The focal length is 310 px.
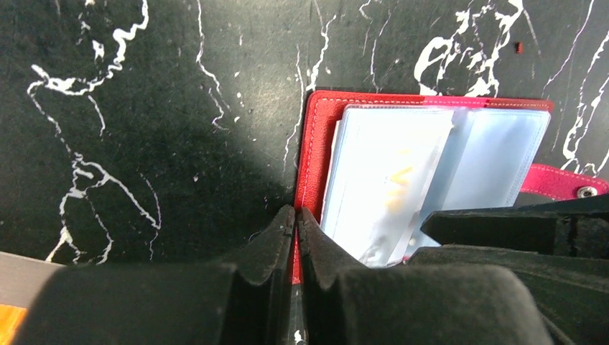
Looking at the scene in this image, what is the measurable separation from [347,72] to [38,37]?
0.10m

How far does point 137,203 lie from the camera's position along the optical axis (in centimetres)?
12.1

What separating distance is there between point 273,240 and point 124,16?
83 millimetres

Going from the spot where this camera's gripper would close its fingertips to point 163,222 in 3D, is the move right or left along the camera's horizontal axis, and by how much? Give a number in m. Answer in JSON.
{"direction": "left", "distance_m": 0.054}

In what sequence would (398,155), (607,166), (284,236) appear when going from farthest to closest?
(607,166) > (398,155) > (284,236)

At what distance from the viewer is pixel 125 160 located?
112 millimetres

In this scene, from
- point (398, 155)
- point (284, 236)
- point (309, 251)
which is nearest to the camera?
point (309, 251)

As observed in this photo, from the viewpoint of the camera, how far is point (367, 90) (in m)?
0.14

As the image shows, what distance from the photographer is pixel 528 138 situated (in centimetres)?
17.3

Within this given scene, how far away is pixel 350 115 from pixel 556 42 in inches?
5.19

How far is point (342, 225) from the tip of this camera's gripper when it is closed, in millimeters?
25

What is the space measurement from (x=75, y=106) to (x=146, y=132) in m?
0.02

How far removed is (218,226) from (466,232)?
120 mm

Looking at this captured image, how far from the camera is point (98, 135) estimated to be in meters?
0.10

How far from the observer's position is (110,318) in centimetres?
3.0

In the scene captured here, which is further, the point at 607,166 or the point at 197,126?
the point at 607,166

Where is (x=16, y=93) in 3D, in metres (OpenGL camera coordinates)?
(-0.085, 0.025, -0.092)

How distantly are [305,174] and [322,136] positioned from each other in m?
0.02

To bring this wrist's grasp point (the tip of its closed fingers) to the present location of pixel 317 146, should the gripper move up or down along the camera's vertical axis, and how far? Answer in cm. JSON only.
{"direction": "up", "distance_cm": 3.0}

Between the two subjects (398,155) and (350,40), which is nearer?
(350,40)

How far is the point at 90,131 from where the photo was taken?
104mm

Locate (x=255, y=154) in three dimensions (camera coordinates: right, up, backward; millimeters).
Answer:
(-18, 9, -130)

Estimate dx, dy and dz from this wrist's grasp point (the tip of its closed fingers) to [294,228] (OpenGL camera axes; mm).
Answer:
(1, -7, 7)

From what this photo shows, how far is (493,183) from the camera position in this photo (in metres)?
0.18

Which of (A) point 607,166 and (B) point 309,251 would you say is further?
(A) point 607,166

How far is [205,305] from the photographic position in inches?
1.47

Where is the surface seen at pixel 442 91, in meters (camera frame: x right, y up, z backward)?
(0.070, 0.041, -0.151)
